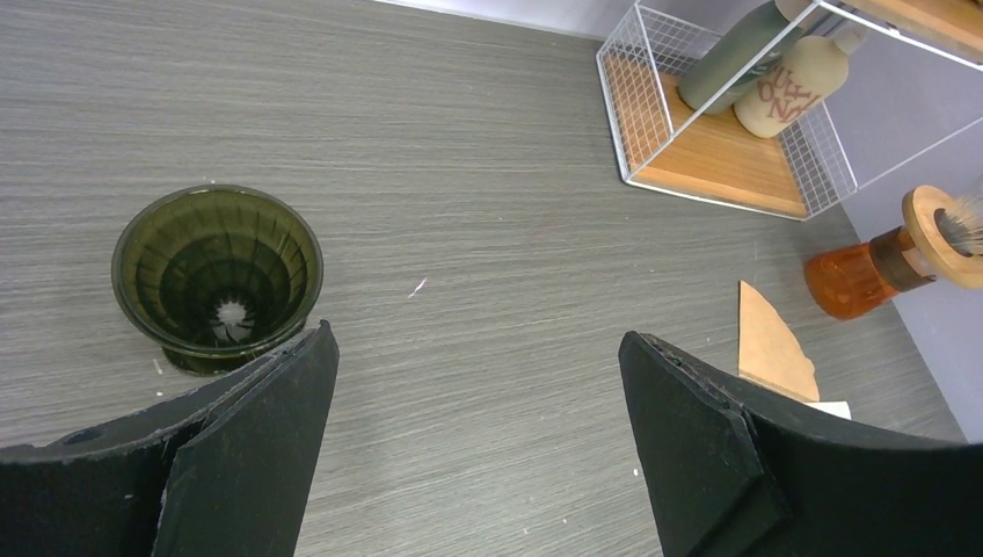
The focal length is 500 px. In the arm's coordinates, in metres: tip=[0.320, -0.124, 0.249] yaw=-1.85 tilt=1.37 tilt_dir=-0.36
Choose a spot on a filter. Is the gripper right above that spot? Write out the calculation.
Filter: at (216, 255)
Spot straight below the gripper: (354, 455)
Error right in the image ≈ -0.109 m
Error up in the image ≈ 0.111 m
Image right, in the arm's axes = (cos(yaw), sin(yaw)) = (cos(-1.85), sin(-1.85)) = (-0.276, -0.961)
Image up, in the arm's axes = (-sin(yaw), cos(yaw)) = (0.961, -0.276)
Move = error right × image right + error up × image up = -0.109 × (-0.276, -0.961) + 0.111 × (0.961, -0.276) = (0.137, 0.074) m
New position = tip + move = (0.320, -0.124) + (0.137, 0.074) = (0.457, -0.050) m
Length of the move = √(0.137² + 0.074²) = 0.156 m
Lined up (within 0.02 m)? 0.156 ≥ 0.02, so no
